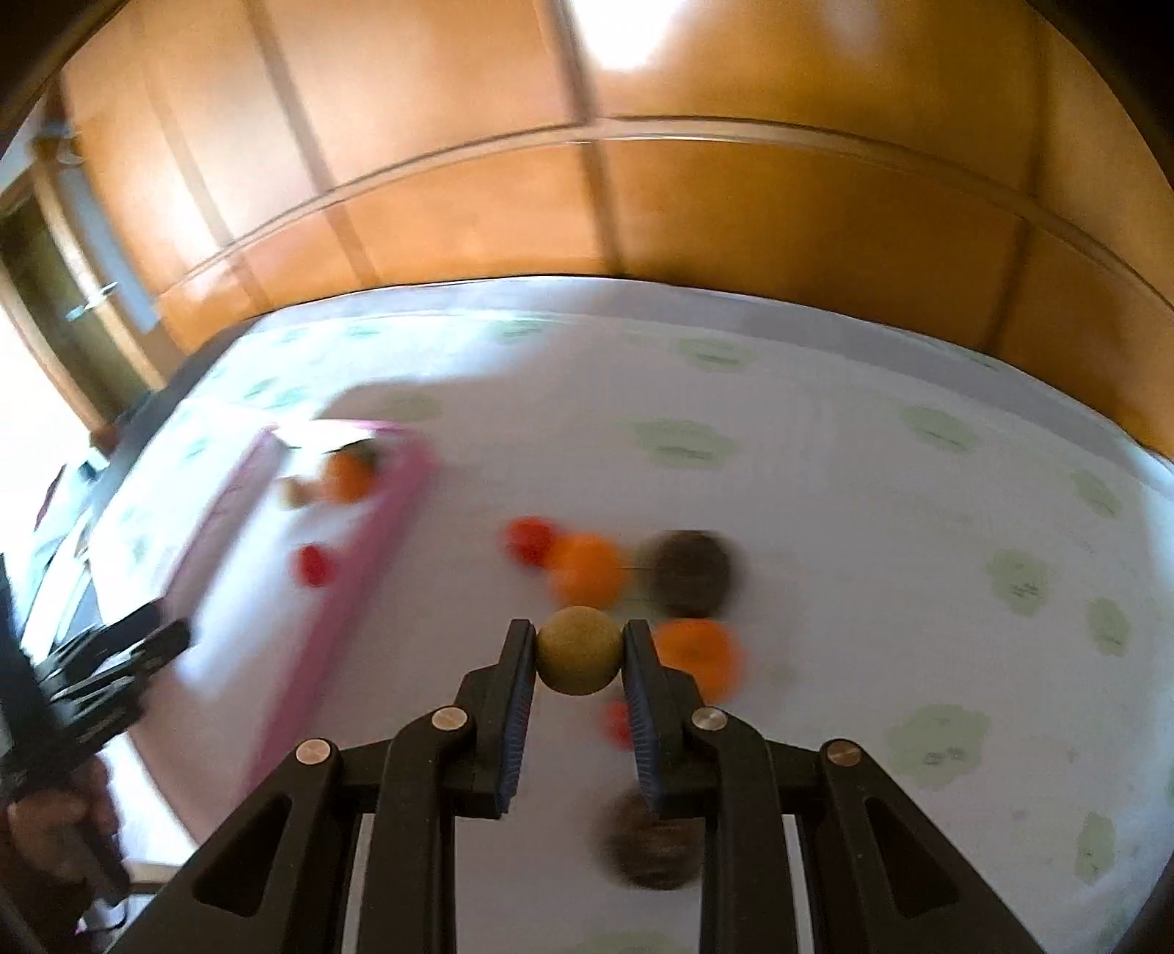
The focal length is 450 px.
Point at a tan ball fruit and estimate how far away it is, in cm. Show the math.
Location: (578, 659)
Edges: (577, 695), (581, 606)
Apparent size = √((581 − 577)² + (695 − 606)²) = 89 px
True size ≈ 2.4 cm
Distance = focal length × true size / apparent size = 450 × 2.4 / 89 = 12.1 cm
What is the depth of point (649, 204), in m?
0.336
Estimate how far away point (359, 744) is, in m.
0.191
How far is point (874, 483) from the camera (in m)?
0.229
